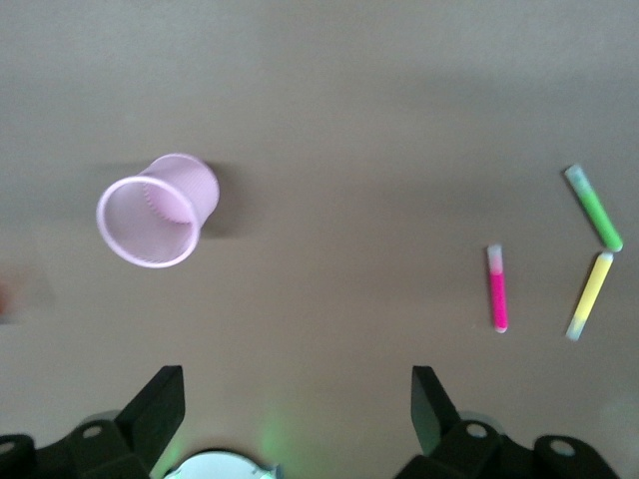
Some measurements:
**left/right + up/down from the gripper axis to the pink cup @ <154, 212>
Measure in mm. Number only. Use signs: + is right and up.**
-181, 74

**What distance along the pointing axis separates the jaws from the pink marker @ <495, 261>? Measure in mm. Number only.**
315

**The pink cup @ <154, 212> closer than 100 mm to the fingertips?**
Nope.

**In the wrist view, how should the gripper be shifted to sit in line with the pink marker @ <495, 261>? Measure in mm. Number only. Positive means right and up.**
224, 12

